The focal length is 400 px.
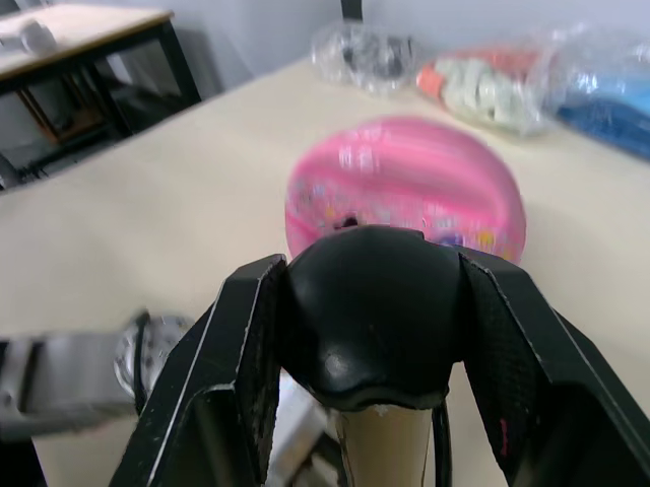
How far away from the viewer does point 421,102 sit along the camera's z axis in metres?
0.646

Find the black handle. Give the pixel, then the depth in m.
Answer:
(371,298), 0.076 m

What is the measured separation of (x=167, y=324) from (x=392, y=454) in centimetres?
21.3

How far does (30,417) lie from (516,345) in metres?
0.266

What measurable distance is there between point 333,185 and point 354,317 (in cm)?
24.1

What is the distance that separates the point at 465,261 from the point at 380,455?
4.4 cm

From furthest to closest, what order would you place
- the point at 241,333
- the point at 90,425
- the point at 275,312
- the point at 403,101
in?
1. the point at 403,101
2. the point at 90,425
3. the point at 275,312
4. the point at 241,333

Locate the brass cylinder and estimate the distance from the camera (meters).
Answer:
(385, 446), 0.078 meters

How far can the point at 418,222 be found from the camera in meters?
0.281

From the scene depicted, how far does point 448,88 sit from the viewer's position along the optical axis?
58.3 cm

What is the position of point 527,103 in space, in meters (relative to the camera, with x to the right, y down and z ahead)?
(0.263, -0.180, 0.514)

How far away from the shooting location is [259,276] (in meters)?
0.078

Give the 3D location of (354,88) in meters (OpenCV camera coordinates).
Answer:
(0.052, -0.284, 0.734)

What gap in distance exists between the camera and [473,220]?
0.270m

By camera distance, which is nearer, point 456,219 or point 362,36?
point 456,219

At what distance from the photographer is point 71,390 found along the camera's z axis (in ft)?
0.756

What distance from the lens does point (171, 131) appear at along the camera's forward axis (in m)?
0.745

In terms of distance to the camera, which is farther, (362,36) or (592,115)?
(362,36)

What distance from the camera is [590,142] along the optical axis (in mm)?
505
